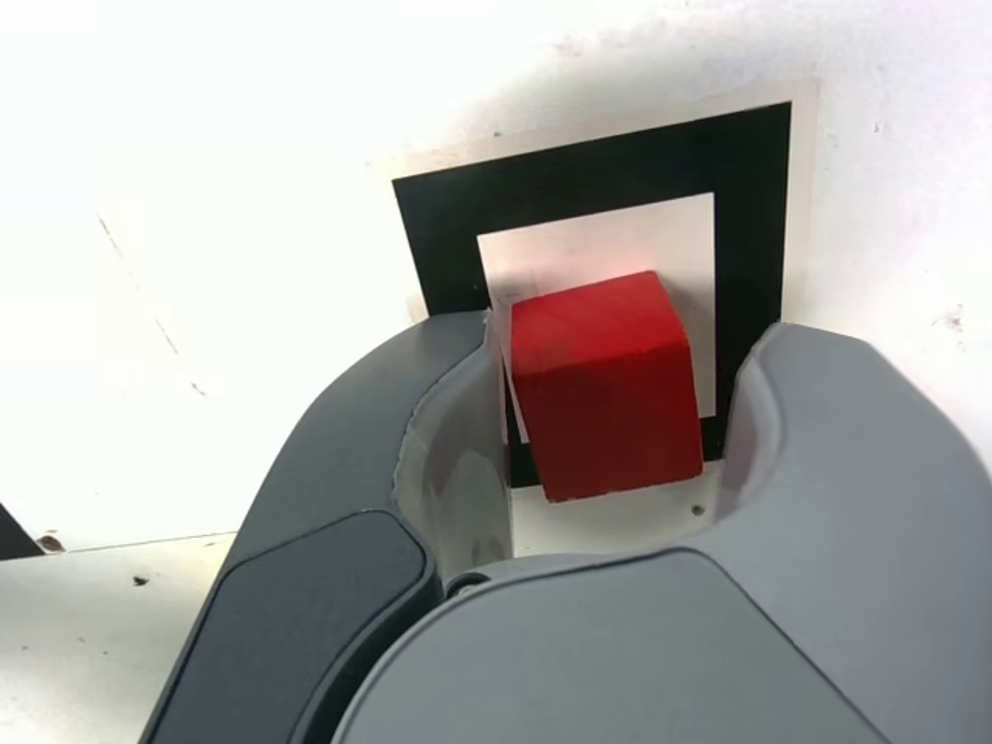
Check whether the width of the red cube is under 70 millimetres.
yes

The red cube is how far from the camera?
136 millimetres

